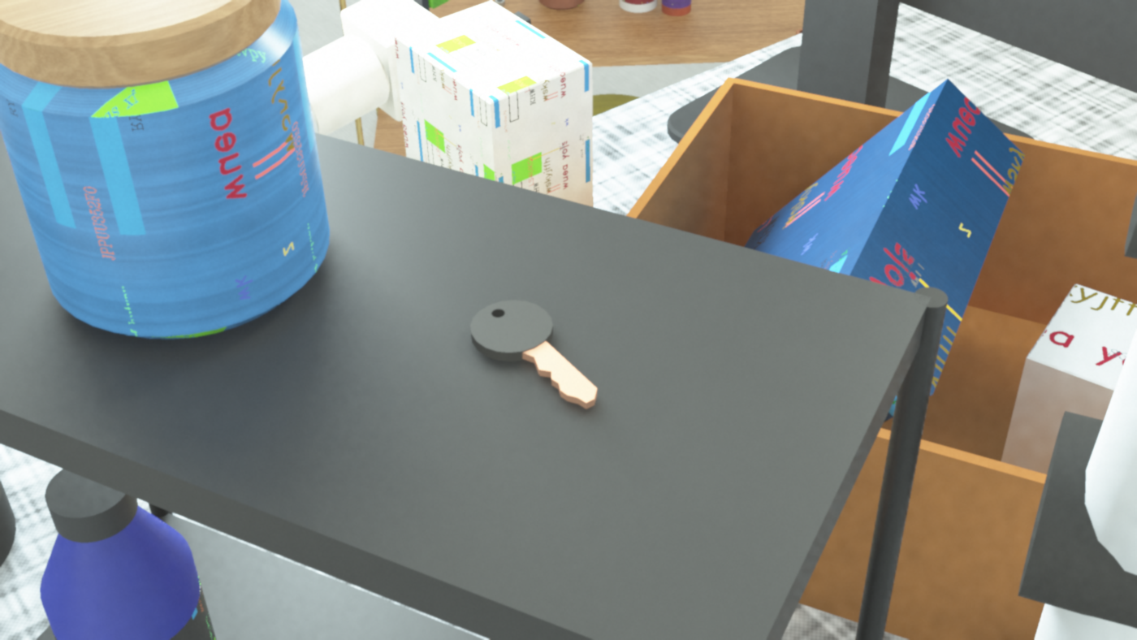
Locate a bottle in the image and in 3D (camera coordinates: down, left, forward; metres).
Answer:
(118, 569), at (0.091, 0.163, 0.516)

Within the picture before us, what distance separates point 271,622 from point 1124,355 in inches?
16.75

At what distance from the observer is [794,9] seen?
8.144 ft

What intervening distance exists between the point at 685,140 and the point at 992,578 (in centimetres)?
29.2

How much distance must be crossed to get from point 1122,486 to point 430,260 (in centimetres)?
21.8

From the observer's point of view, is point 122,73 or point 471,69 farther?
point 471,69

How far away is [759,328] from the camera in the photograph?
1.364ft

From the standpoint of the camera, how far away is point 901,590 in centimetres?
64.6

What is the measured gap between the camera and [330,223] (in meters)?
0.461

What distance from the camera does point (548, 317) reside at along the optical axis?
41.6cm

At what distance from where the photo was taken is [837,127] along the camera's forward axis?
814mm

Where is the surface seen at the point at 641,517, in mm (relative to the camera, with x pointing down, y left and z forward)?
(50, -19, 359)

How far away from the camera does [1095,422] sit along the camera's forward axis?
0.478m

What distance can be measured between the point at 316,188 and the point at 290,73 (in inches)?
1.67

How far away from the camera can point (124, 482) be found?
1.270 feet

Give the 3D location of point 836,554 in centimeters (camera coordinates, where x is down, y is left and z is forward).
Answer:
(10.7, -12.2, 65.0)

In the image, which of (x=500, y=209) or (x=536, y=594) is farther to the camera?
(x=500, y=209)
